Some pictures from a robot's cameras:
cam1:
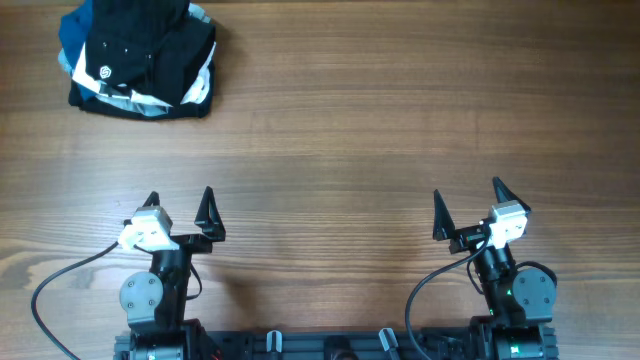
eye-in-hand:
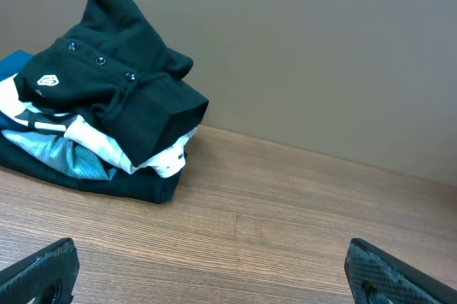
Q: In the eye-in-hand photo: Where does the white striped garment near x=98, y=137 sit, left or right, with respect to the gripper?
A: Left
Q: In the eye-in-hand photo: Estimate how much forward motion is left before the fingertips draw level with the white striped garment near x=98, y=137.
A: ~8.7 inches
